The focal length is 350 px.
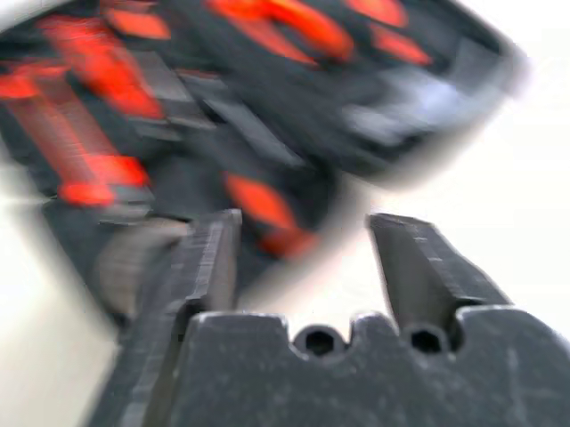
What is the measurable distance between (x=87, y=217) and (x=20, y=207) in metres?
0.06

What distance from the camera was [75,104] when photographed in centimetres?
21.2

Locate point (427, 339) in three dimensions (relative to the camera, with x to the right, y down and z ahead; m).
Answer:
(0.024, 0.021, 0.059)

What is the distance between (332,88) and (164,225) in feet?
0.42

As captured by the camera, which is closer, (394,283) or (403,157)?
(394,283)

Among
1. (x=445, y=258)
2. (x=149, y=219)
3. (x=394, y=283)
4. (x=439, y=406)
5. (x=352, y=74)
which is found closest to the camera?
(x=439, y=406)

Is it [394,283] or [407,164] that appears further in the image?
[407,164]

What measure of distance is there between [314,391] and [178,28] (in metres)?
0.25

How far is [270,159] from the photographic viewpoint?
0.20m

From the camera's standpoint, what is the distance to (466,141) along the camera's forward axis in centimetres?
22.9

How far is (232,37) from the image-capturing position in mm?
231

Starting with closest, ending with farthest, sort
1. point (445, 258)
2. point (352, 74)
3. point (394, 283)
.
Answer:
1. point (445, 258)
2. point (394, 283)
3. point (352, 74)

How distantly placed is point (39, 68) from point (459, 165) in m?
0.28

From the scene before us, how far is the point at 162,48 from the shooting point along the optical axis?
9.07 inches

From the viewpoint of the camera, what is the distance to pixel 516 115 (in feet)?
0.78

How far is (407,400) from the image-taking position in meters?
0.05

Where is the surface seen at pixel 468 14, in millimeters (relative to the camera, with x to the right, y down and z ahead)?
(125, -133, 237)

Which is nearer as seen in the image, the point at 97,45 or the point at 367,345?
the point at 367,345

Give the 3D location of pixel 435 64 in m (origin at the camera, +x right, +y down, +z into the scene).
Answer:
(0.098, -0.096, 0.228)

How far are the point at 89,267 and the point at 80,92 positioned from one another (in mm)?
116

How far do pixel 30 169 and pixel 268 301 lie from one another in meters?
0.15

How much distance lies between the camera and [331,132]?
0.663 feet

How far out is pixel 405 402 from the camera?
0.152ft
